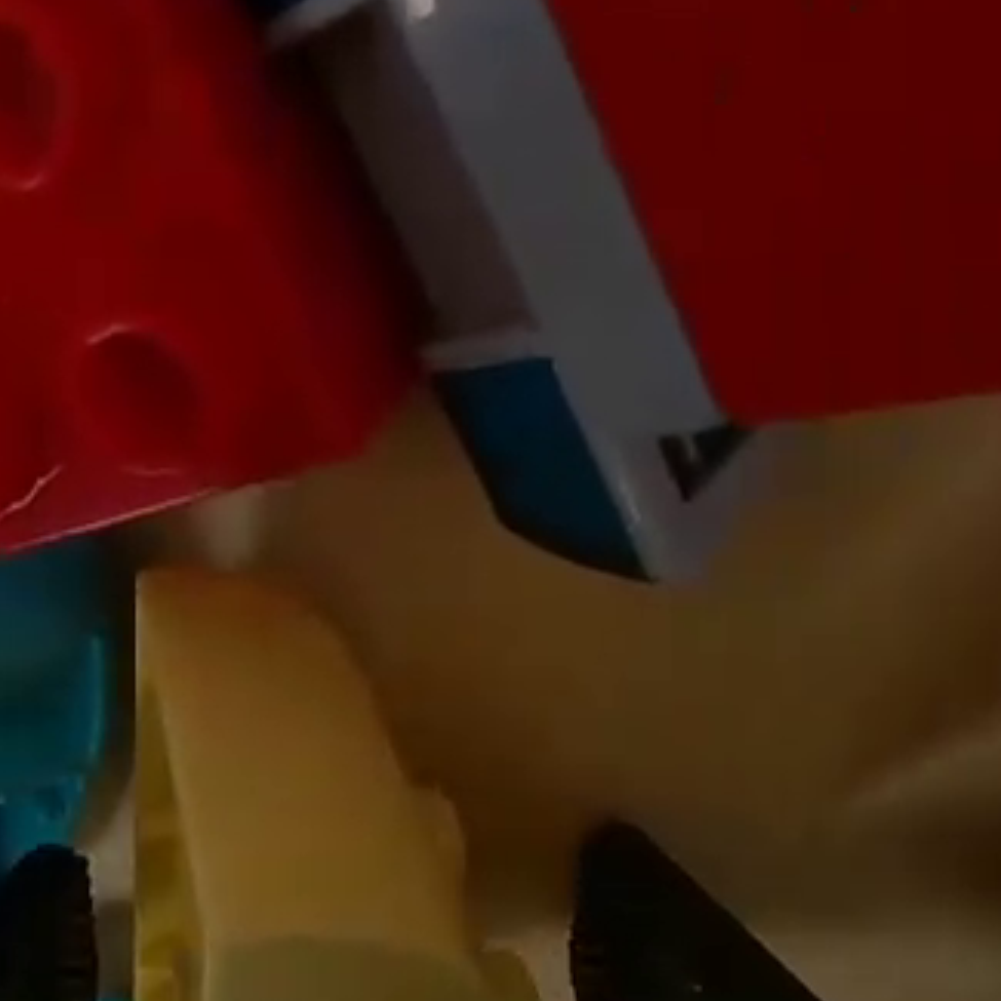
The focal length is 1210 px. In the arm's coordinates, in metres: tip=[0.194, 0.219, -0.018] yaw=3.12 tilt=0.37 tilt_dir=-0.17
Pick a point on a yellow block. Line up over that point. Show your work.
Yellow block: pixel (324, 953)
Spot straight below the gripper: (340, 903)
Error right in the picture ~ 0.007 m
Error up in the picture ~ 0.016 m (as if seen from straight overhead; perspective puts the point's pixel below the landing spot)
Picture right, in the arm's axes = (cos(yaw), sin(yaw)) = (cos(3.12), sin(3.12)) = (-1.000, 0.022)
Picture up, in the arm's axes = (-sin(yaw), cos(yaw)) = (-0.022, -1.000)
Move = error right * picture right + error up * picture up = 0.007 * (-1.000, 0.022) + 0.016 * (-0.022, -1.000) = (-0.007, -0.016) m
Goal = tip + move = (0.194, 0.219) + (-0.007, -0.016) = (0.187, 0.203) m
Length of the move = sqrt((-0.007)**2 + (-0.016)**2) = 0.017 m
Already lined up (within 0.02 m)? 0.017 < 0.02, so yes
